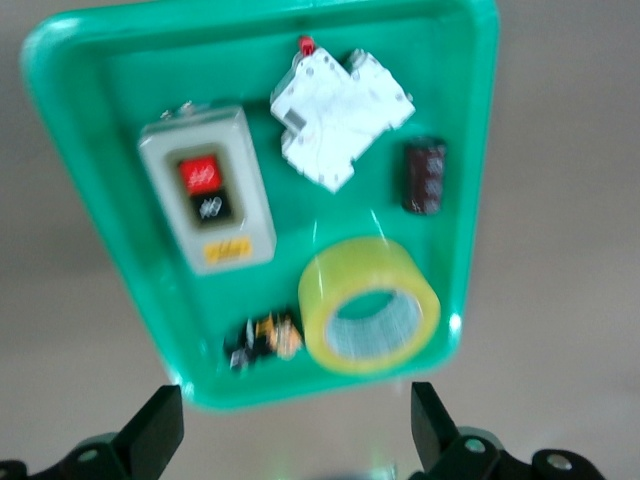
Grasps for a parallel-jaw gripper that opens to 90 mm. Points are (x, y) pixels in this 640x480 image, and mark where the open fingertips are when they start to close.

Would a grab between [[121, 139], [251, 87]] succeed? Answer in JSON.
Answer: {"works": false, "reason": "off_balance"}

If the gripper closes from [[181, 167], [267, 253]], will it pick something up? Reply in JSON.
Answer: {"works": false, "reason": "finger_hits_object"}

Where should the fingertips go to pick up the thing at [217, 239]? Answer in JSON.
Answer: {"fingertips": [[156, 197], [278, 172]]}

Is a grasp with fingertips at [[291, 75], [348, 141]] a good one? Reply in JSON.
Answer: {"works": false, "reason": "finger_hits_object"}

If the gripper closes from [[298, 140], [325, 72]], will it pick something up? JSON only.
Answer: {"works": false, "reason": "too_narrow"}

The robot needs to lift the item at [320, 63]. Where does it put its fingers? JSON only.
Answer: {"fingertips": [[290, 167], [336, 39]]}

